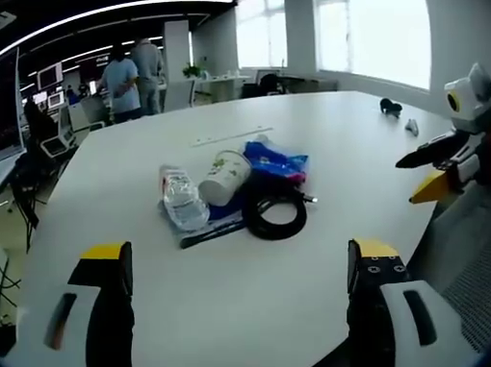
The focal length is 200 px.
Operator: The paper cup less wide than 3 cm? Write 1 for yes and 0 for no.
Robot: 0
